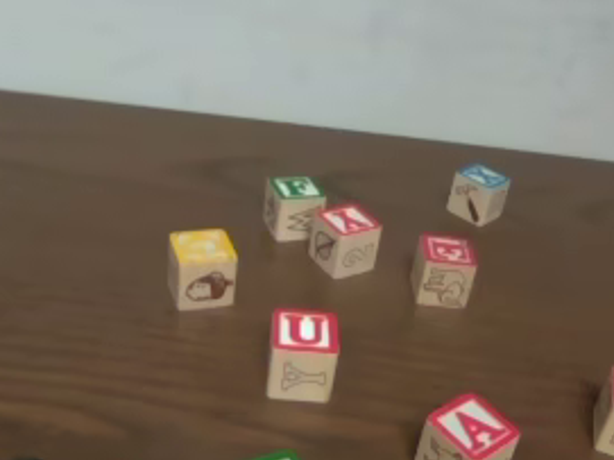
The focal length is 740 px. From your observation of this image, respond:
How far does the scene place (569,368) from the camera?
0.385 meters

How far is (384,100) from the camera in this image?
61.5cm

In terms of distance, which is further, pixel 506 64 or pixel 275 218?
pixel 506 64

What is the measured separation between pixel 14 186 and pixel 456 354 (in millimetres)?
295

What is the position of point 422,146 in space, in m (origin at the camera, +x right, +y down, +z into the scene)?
(0.098, -0.070, 0.614)

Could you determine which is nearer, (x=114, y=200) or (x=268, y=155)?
(x=114, y=200)

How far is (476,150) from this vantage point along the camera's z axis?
24.43 inches

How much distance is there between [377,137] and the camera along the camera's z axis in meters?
0.616

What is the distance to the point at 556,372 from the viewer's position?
38.2 centimetres

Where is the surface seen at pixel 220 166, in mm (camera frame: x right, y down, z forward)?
(-60, -45, 537)

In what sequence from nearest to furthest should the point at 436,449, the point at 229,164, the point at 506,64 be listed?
the point at 436,449
the point at 229,164
the point at 506,64

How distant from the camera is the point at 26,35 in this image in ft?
1.925

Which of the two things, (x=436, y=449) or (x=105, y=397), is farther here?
(x=105, y=397)

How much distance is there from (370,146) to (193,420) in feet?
1.083

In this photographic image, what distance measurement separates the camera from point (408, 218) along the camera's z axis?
504 millimetres

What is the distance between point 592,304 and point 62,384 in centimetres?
30.5

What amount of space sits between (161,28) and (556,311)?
1.201ft

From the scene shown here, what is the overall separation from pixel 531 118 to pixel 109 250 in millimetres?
378

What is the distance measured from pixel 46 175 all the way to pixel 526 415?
33.8cm

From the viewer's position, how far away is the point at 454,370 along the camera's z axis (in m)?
0.375

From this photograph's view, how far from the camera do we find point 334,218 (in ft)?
1.410

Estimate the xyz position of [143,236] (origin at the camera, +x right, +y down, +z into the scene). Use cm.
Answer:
(-9.6, 0.4, 44.6)

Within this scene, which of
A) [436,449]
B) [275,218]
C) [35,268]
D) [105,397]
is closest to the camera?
[436,449]
